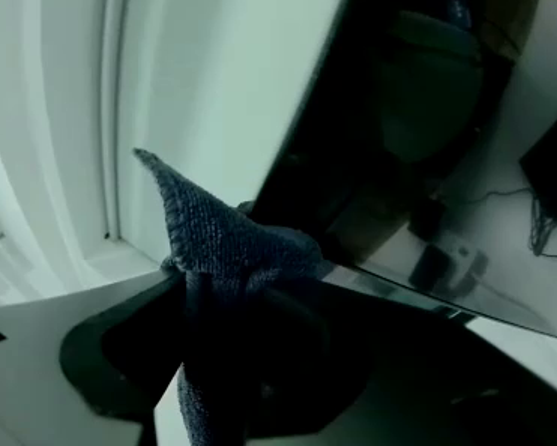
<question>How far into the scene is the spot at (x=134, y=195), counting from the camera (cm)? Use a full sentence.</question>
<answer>From the viewpoint of this photo, the spot at (x=134, y=195) is 78.1 centimetres away.</answer>
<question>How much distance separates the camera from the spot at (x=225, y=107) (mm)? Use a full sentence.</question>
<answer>Along the camera's viewing axis, the spot at (x=225, y=107) is 482 millimetres out.</answer>
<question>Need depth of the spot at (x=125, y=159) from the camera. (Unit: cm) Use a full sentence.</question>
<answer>Along the camera's viewing axis, the spot at (x=125, y=159) is 66.7 centimetres out.</answer>
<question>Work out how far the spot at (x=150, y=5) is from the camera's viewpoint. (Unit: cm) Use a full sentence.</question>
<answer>The spot at (x=150, y=5) appears at a camera distance of 31.8 centimetres.</answer>
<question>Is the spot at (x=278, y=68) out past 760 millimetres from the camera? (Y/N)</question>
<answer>N</answer>
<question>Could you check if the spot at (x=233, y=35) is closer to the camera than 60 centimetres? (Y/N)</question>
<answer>Y</answer>
